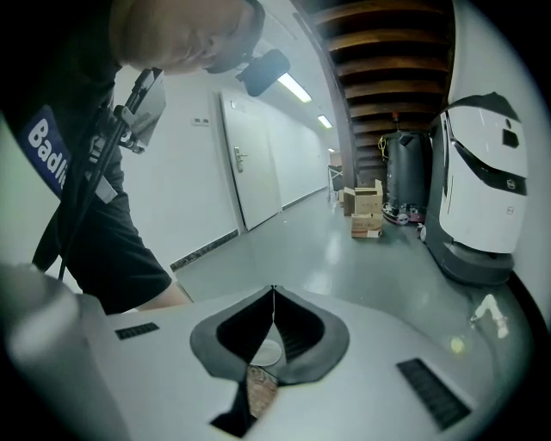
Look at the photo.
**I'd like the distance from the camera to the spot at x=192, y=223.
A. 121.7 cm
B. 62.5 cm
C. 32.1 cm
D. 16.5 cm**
A

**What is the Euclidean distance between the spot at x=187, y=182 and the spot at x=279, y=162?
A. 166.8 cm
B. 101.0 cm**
A

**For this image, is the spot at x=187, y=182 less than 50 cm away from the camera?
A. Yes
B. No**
B

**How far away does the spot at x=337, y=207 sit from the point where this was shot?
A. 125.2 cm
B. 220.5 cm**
B

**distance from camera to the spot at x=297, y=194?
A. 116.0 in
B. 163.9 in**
A

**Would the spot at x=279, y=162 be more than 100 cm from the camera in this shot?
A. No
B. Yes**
B

